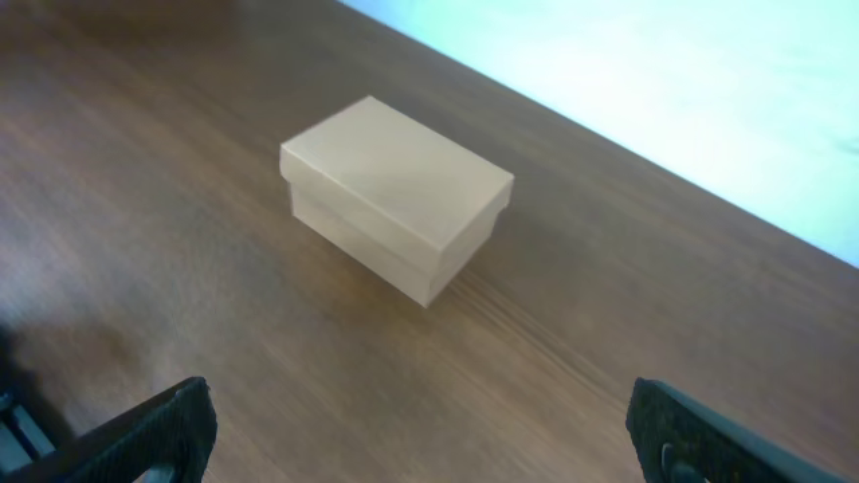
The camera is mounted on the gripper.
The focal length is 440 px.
1. Does the end effector need a leftward or rightward shift to align with the box seen at (404, 199)? Format: JSON
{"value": "left"}
2. What distance along the pointing axis separates the jaws from the box seen at (404, 199) in centimeters? Format: JSON
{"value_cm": 31.4}
